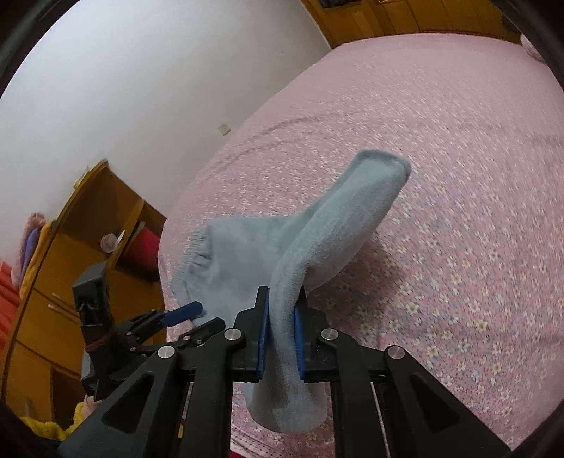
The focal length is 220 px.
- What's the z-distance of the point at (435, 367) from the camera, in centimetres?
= 12.8
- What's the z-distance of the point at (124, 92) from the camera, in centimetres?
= 106.3
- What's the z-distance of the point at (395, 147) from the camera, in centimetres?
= 29.8
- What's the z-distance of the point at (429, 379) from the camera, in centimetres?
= 4.8
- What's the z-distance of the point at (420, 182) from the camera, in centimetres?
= 24.2
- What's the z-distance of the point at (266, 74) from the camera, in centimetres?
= 196.1
